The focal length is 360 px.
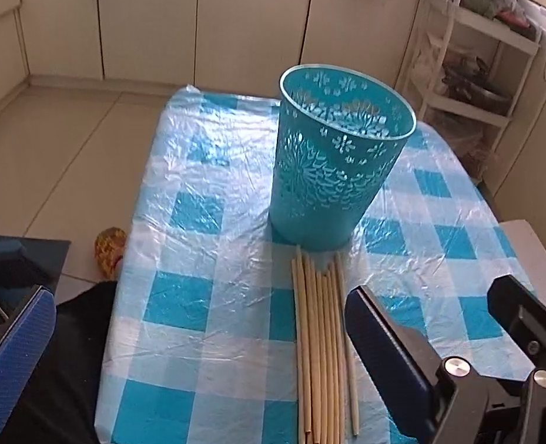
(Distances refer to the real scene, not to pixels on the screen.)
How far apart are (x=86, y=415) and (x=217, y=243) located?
21.3cm

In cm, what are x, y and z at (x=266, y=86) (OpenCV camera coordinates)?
(-1.2, -49.0, 125.3)

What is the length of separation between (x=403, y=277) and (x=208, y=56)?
107.7 cm

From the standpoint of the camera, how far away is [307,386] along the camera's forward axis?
0.28 metres

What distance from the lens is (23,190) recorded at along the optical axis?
87.9 cm

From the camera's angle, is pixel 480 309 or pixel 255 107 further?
pixel 255 107

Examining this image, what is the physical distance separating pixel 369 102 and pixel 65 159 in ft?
3.26

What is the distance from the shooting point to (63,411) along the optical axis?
0.21 m

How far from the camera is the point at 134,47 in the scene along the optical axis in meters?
1.13

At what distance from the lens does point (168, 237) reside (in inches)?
14.25

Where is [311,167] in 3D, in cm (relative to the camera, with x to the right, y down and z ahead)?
(3.4, -4.6, 31.0)

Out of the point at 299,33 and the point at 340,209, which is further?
the point at 299,33

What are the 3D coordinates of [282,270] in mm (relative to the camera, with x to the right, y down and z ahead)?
(11, 49, 365)

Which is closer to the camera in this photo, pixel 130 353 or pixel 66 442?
pixel 66 442

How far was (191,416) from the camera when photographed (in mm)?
246

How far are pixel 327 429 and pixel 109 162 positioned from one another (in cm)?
101.4

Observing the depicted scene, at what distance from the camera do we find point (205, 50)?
114.9cm

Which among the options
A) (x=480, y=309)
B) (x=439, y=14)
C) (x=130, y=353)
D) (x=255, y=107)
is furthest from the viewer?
(x=439, y=14)

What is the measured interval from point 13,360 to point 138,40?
51.51 inches

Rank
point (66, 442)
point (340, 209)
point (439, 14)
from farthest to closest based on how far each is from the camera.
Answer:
point (439, 14), point (340, 209), point (66, 442)

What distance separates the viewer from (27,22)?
0.99m

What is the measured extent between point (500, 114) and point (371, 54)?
49.5 centimetres

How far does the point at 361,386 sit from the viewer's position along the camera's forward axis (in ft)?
0.95
